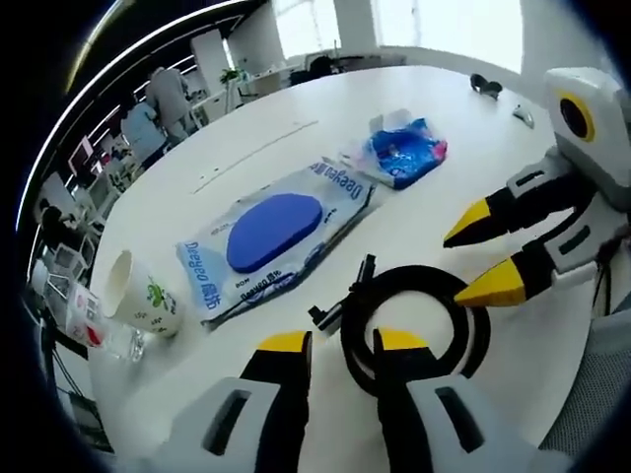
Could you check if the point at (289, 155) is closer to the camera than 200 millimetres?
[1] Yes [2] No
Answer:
2
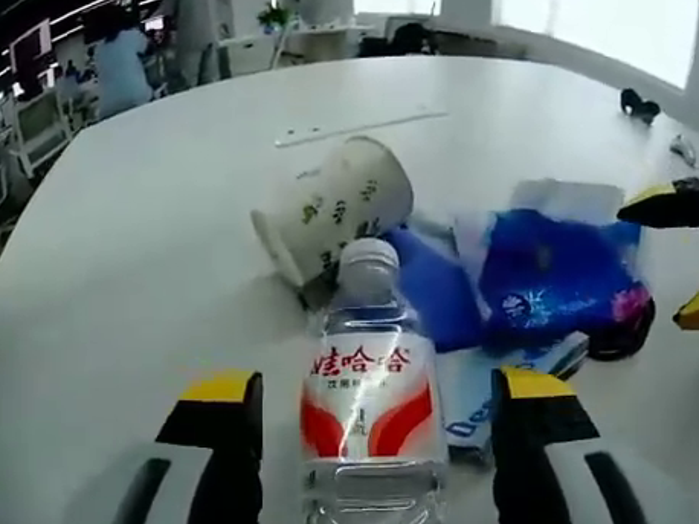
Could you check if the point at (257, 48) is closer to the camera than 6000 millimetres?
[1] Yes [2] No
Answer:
1
